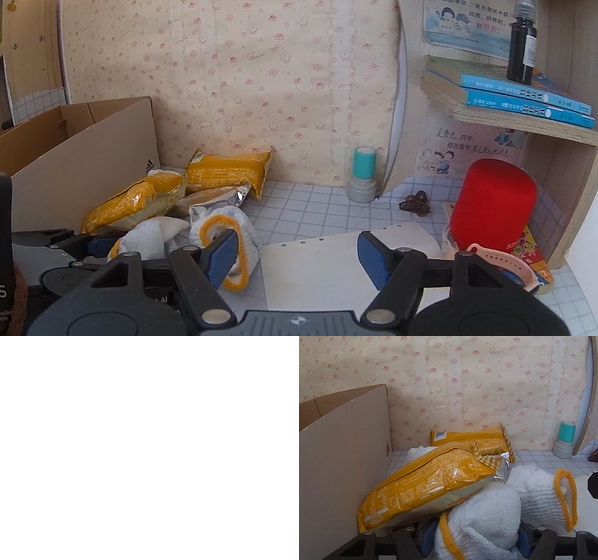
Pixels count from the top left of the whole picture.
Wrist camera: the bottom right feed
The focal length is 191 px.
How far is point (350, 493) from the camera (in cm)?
12.6
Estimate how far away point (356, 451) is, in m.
0.142
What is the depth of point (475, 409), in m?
0.284
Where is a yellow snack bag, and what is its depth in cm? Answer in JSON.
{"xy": [426, 488], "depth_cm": 12.5}
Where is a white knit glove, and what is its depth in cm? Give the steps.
Location: (482, 526)
Edge pixels: (434, 535), (520, 520)
Apparent size = sqrt((520 - 434)**2 + (535 - 520)**2) = 87 px
Real size ~ 5.5 cm
Distance = focal length * real size / apparent size = 191 * 5.5 / 87 = 12.1 cm
